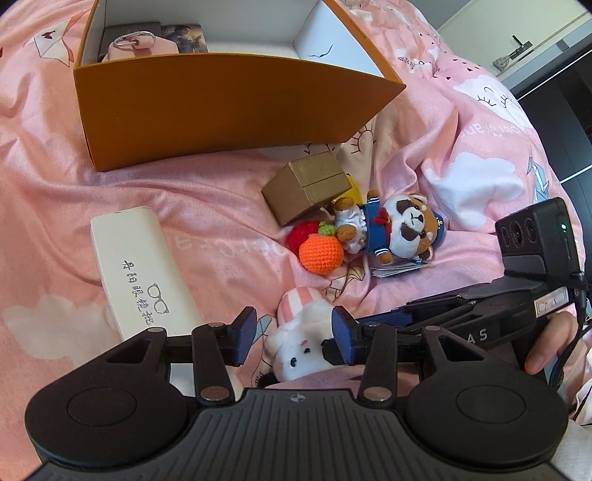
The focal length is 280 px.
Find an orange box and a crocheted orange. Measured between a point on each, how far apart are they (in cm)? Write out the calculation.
Orange box: at (278, 76), depth: about 17.8 cm
Crocheted orange: at (319, 252), depth: about 25.3 cm
Difference in the image plane: about 13.7 cm
Depth difference = 25.3 - 17.8 = 7.5 cm
Distance = sqrt(difference in the image plane^2 + depth difference^2) = sqrt(13.7^2 + 7.5^2) = 15.6 cm
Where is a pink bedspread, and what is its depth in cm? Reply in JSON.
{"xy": [455, 139], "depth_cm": 34.3}
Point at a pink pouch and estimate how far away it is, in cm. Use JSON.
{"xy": [138, 44], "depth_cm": 17.0}
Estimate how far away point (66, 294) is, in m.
0.150
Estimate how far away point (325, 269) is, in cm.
26.0
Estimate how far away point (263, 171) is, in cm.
27.3
